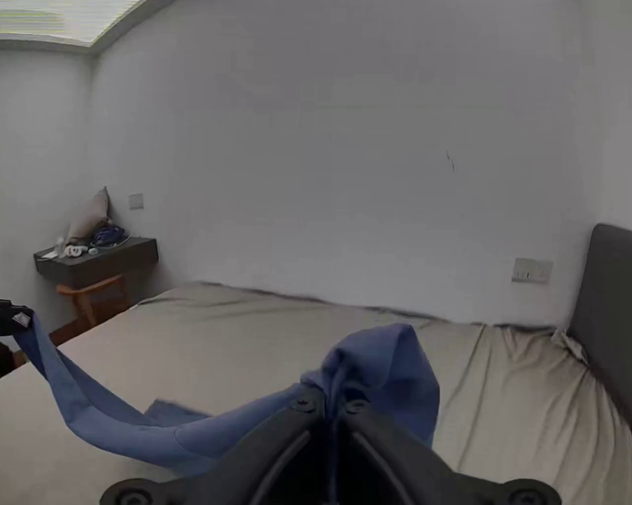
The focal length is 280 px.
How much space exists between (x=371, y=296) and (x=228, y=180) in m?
0.88

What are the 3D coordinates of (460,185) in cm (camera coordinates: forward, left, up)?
(95.3, -54.3, 26.2)

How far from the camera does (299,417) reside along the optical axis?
0.08 meters

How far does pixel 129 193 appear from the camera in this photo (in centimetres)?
163.1

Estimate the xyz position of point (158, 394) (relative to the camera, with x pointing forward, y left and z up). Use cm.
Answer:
(63.1, 44.7, -38.4)

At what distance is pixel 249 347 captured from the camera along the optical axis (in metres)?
0.90

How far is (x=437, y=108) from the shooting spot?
91.3 centimetres

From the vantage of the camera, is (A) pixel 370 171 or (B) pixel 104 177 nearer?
(A) pixel 370 171

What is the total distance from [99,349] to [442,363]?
4.007ft

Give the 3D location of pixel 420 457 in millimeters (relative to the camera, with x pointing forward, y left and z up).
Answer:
(58, -28, -55)

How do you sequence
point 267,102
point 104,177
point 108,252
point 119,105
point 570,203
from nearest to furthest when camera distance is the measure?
point 570,203
point 267,102
point 108,252
point 119,105
point 104,177

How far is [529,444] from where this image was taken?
40.8cm

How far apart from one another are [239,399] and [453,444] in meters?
0.54

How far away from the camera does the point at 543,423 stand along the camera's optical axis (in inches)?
17.92

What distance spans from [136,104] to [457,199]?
1.97 metres

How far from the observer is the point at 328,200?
3.804 ft

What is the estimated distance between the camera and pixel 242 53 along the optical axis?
113.0 cm

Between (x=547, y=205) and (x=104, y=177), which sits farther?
(x=104, y=177)

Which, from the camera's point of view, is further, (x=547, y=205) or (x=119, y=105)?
(x=119, y=105)

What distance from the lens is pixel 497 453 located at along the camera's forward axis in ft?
1.35

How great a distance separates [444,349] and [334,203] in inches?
28.28

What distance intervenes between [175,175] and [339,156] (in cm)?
95.2

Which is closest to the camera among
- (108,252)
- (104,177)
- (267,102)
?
(267,102)
